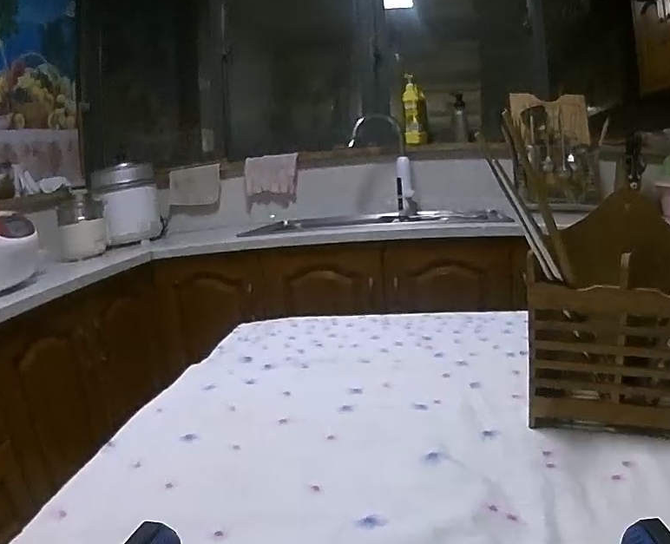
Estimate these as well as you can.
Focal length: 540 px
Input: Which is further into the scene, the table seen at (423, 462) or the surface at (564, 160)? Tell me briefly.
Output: The surface at (564, 160).
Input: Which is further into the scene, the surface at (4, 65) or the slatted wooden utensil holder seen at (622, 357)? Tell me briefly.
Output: The surface at (4, 65).
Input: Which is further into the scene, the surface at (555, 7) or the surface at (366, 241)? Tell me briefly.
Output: The surface at (555, 7).
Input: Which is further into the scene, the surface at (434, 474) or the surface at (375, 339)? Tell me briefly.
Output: The surface at (375, 339).
